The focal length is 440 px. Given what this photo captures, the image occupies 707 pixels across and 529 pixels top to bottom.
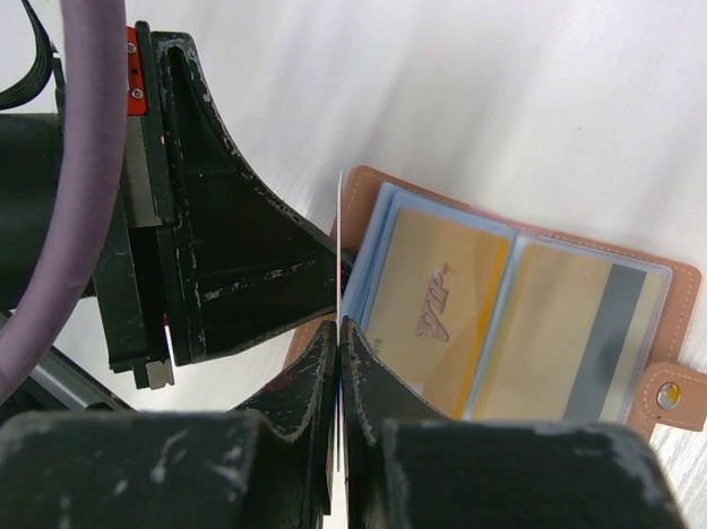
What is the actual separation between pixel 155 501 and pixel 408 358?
0.165 meters

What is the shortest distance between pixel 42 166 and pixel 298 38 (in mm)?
183

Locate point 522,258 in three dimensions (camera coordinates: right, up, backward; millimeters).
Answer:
(73, 3, -193)

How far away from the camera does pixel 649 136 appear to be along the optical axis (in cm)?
19.2

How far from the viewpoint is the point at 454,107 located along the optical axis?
0.221 meters

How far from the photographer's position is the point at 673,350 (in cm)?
17.7

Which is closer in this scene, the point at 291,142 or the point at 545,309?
the point at 545,309

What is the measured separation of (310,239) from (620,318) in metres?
0.130

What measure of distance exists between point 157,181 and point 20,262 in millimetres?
41

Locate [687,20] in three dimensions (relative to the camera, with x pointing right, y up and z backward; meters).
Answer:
(0.144, 0.105, -0.191)

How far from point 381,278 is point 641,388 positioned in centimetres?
10.7

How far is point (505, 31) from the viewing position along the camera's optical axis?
8.53 inches

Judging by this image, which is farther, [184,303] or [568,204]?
[568,204]

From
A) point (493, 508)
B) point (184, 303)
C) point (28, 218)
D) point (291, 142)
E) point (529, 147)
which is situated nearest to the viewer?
point (493, 508)

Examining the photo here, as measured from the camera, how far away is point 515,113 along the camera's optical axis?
0.693 ft

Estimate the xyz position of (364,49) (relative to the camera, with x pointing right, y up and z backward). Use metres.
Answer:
(0.006, 0.117, -0.240)

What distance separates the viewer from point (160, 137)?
11.5 centimetres

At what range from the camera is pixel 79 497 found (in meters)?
0.029

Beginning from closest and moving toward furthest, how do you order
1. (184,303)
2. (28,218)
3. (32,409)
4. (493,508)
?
(493,508), (28,218), (184,303), (32,409)

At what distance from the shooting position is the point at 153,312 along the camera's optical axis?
0.132 metres

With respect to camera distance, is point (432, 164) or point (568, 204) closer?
point (568, 204)

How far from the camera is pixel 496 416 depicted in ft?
0.622

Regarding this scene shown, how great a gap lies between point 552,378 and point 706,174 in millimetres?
106
